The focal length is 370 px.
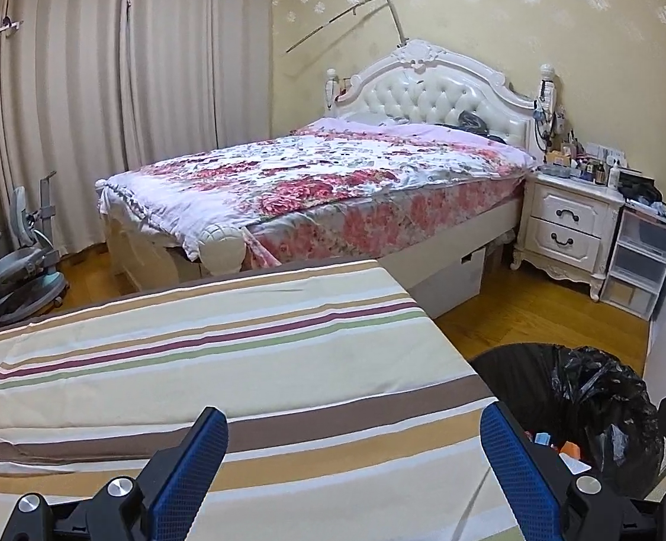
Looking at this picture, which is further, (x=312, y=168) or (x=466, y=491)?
(x=312, y=168)

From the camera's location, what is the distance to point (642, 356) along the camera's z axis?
1111 millimetres

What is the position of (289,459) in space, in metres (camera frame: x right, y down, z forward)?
(-0.031, 0.126, 0.220)

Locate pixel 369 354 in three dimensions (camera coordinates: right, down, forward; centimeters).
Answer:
(3.2, 7.4, 31.5)

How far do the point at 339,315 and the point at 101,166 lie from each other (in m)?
2.790

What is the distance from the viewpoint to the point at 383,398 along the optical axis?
267 millimetres

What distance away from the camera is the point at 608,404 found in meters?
0.341

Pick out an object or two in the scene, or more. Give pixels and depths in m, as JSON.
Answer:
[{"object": "worktop", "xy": [206, 367], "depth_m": 0.311}]

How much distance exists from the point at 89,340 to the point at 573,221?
1.899 metres

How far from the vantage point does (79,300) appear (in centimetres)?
184.7

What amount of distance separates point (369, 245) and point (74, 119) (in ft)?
8.328

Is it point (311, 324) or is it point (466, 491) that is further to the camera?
point (311, 324)

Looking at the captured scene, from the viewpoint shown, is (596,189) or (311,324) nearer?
(311,324)

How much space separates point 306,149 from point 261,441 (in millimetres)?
1674

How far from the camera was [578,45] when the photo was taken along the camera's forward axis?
146.5 centimetres

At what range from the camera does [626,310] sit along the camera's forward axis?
142.0 cm

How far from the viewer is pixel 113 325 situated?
38.8cm

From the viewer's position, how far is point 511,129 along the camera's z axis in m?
1.913
